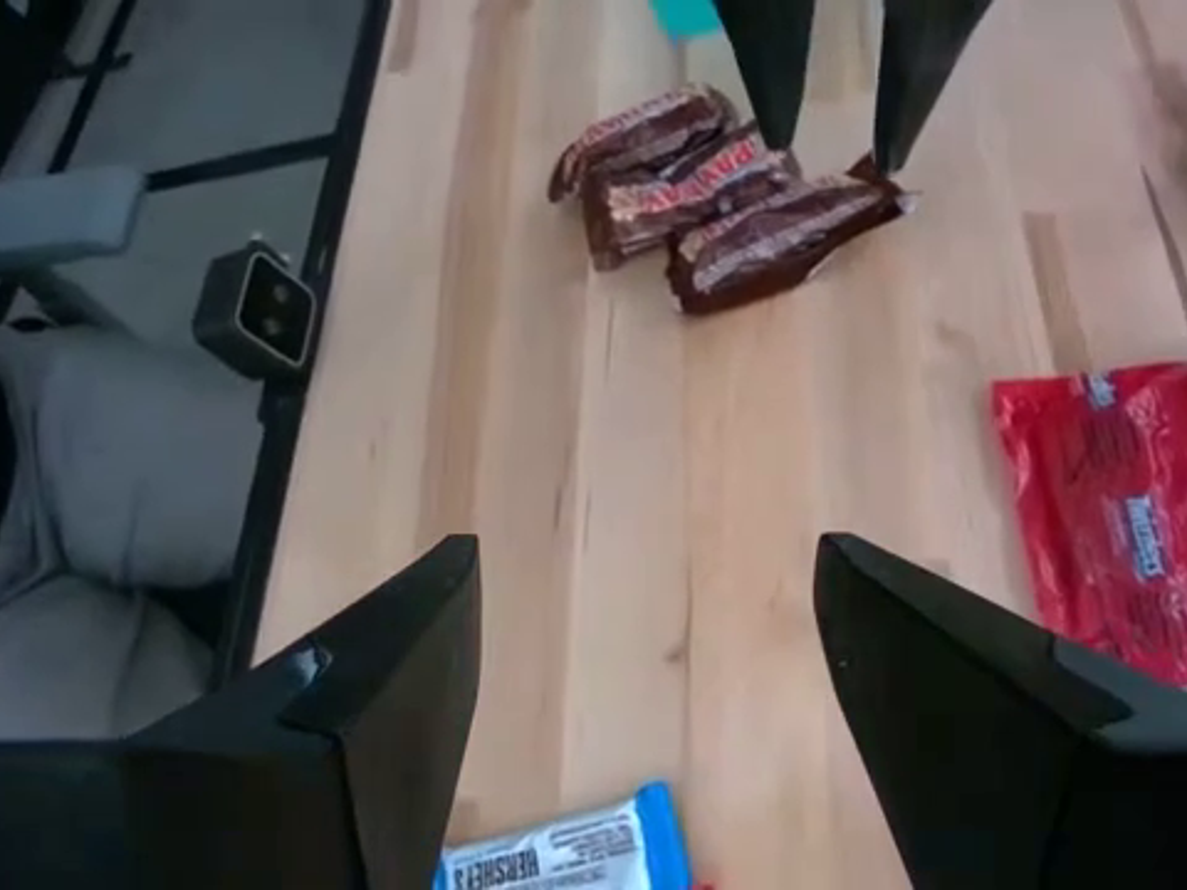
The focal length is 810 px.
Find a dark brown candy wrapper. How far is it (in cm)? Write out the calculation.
Location: (661, 127)
Opposite edges: (553, 177), (730, 102)
Size in pixels = √((730 − 553)² + (177 − 102)²) = 192 px
True size ≈ 8.5 cm
Distance from the camera = focal length × true size / size in pixels = 810 × 8.5 / 192 = 35.9 cm
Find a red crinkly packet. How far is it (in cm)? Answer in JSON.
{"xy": [1151, 557], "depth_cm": 24.1}
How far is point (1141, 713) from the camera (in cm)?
6.1
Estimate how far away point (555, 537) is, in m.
0.316
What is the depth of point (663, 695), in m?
0.279
